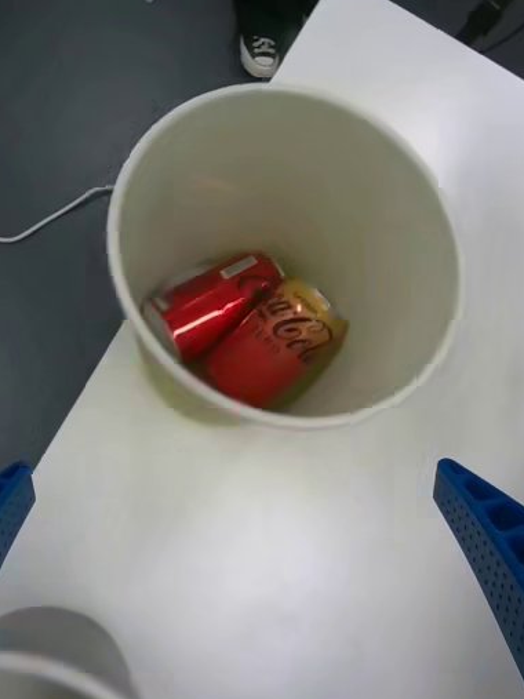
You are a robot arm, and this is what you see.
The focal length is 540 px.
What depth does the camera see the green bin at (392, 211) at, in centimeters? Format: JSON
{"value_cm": 36.9}

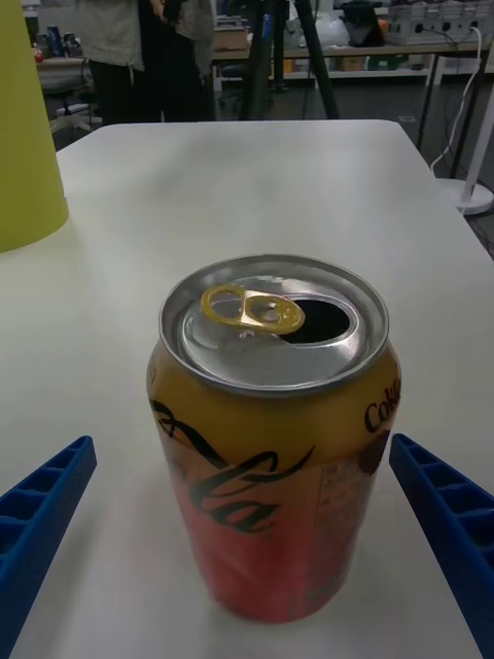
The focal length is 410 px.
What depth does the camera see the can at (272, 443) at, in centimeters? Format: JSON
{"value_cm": 8.3}

